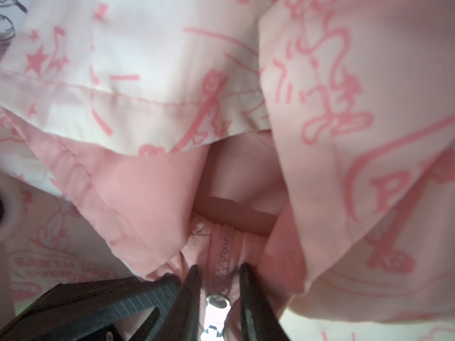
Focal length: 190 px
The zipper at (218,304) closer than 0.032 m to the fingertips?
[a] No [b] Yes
b
